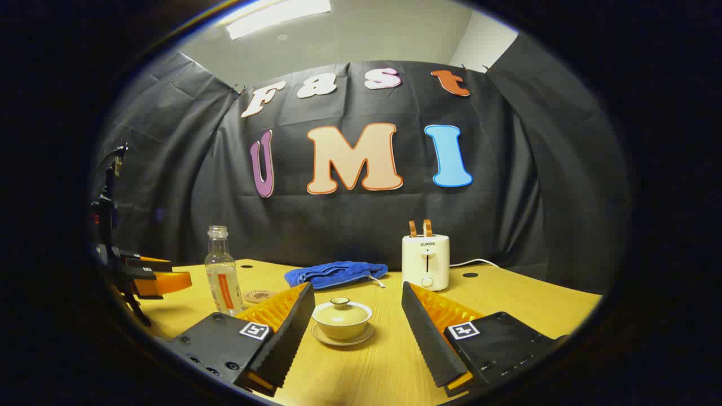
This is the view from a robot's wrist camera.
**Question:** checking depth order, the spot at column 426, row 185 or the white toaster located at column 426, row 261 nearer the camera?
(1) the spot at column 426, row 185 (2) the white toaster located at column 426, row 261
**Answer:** (2) the white toaster located at column 426, row 261

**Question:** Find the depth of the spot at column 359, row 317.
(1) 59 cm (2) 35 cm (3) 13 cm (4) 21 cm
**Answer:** (4) 21 cm

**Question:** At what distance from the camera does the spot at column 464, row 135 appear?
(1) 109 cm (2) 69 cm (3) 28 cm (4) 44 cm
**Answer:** (2) 69 cm

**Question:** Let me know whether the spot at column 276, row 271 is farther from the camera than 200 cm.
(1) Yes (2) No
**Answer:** (2) No

